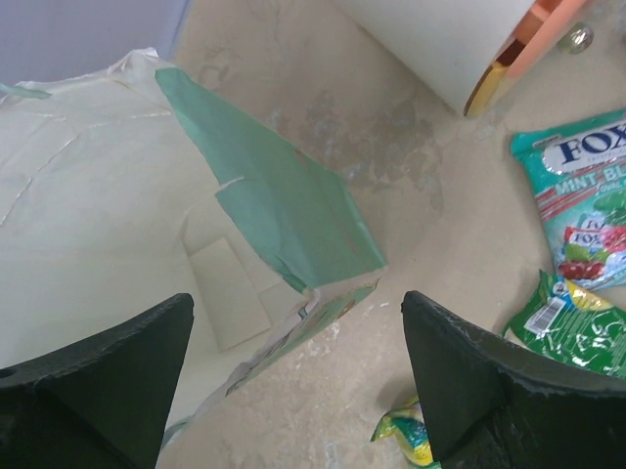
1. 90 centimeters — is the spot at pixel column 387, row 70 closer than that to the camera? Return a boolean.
True
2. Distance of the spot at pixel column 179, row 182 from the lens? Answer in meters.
0.336
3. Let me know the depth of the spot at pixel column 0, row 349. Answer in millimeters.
223
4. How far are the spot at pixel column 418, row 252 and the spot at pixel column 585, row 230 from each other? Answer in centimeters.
14.2
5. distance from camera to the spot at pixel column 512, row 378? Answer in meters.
0.069
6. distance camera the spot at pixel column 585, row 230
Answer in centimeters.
31.9
